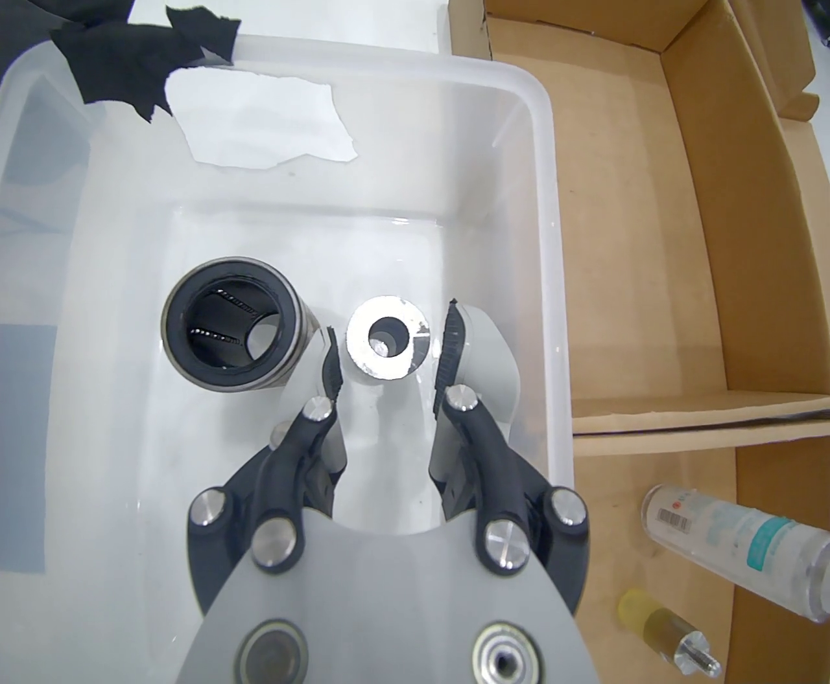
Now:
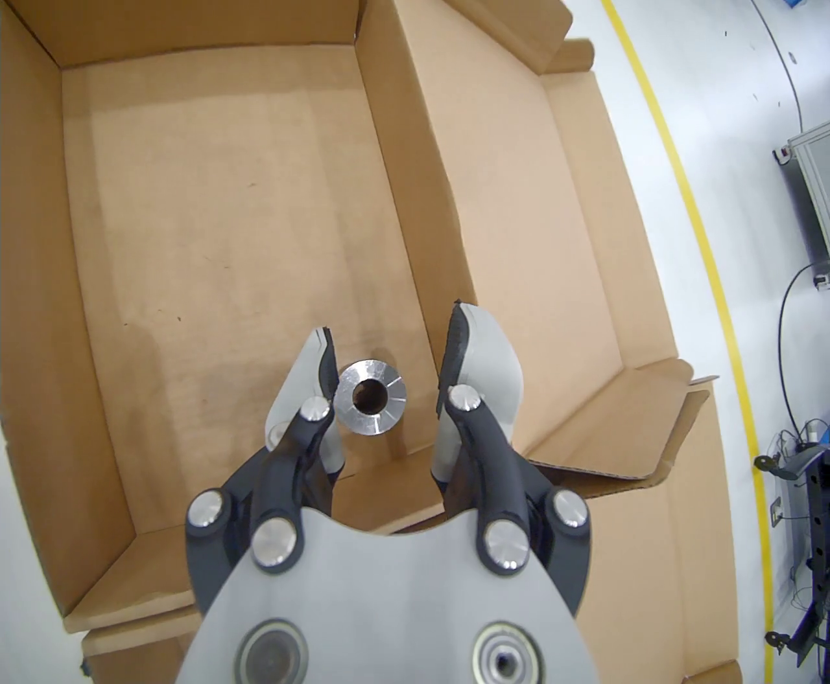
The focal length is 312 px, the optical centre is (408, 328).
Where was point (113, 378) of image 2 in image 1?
hidden
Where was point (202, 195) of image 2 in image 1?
[557, 133]
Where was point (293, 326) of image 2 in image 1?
[615, 253]
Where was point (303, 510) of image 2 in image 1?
on the gripper
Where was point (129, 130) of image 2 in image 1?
hidden
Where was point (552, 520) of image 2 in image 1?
on the gripper
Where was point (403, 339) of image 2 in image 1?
[694, 291]
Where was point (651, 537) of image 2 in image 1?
out of view
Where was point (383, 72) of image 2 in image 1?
[708, 76]
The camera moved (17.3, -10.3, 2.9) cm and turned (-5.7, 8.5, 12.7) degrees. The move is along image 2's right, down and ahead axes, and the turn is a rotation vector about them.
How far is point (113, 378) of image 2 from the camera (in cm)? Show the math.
Same point in image 1: hidden, so can't triangulate
Estimated depth ≈ 17.2 cm
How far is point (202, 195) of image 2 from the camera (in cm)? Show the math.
Same point in image 1: (557, 133)
Lens distortion: too large to triangulate
Estimated depth ≈ 19.3 cm
